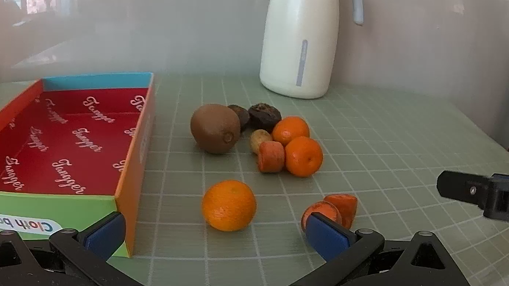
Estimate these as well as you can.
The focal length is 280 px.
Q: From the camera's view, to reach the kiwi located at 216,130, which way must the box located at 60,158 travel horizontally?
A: Right.
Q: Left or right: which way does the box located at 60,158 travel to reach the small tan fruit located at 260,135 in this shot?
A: Right.
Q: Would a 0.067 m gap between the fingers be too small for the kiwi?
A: No.
